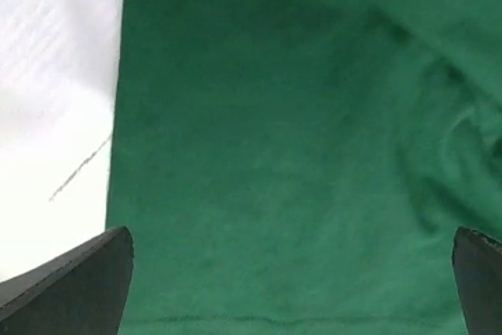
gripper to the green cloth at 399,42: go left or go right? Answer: right
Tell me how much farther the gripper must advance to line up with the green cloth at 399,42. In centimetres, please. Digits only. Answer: 7.1
